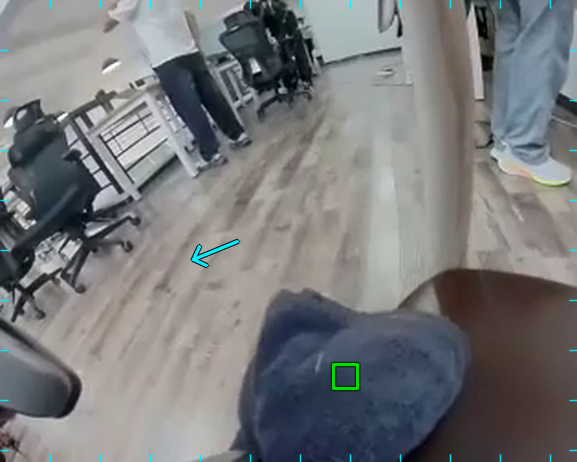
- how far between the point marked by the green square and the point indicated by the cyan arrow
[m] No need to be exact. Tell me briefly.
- Roughly 1.2 meters in a straight line.
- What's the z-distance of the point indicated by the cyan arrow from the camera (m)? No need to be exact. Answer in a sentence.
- It's roughly 1.2 meters from the lens.
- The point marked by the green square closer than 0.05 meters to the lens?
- No.
